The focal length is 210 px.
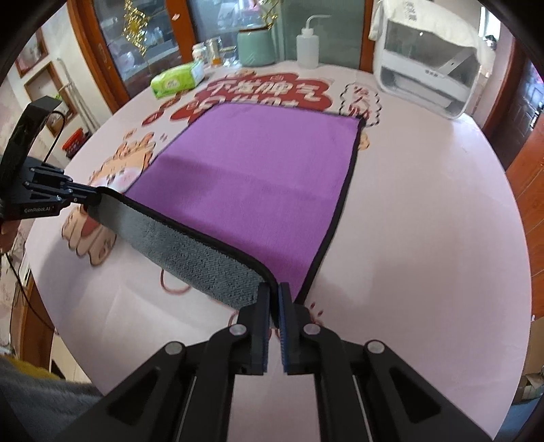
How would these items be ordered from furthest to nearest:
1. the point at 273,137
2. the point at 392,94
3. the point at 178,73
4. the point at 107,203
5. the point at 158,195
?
1. the point at 178,73
2. the point at 392,94
3. the point at 273,137
4. the point at 158,195
5. the point at 107,203

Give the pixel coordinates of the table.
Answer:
(425,204)

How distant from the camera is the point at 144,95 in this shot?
1.631 feet

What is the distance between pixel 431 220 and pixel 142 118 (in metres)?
0.620

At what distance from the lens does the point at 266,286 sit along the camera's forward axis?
0.378ft

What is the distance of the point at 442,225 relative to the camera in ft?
0.649

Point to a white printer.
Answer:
(432,65)

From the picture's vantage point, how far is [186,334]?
0.558 feet

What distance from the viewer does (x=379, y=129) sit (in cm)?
28.7

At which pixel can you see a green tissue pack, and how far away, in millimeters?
(179,80), 402 millimeters

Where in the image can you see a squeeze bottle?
(308, 48)

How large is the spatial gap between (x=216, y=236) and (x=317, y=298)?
0.118 meters

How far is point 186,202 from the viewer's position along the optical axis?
23.6 cm

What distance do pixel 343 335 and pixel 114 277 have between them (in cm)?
26.6

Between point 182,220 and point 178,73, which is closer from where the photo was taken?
point 182,220

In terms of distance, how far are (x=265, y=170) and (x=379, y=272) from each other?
175 mm

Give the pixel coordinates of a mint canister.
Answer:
[255, 48]

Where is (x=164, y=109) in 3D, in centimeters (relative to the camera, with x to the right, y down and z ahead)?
(-26.8, -30.7, 39.4)

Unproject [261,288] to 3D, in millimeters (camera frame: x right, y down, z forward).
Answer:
(-6, 31, 114)

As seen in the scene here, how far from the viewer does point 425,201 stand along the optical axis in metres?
0.216

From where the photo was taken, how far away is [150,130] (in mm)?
350

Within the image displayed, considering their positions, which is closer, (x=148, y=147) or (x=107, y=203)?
(x=107, y=203)
